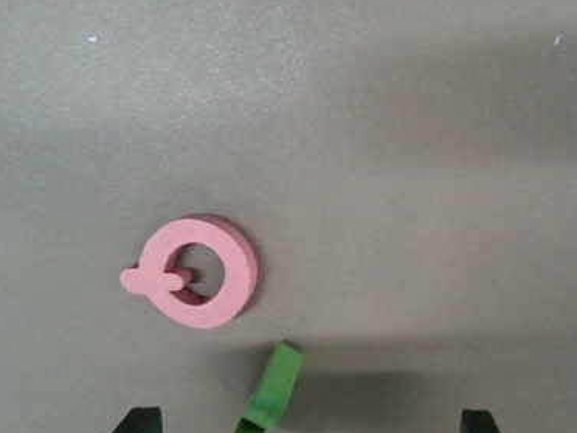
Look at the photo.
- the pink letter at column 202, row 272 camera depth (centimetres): 18.2
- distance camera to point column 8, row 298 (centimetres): 19.8
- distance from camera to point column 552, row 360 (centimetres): 16.4
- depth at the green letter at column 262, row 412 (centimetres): 16.0
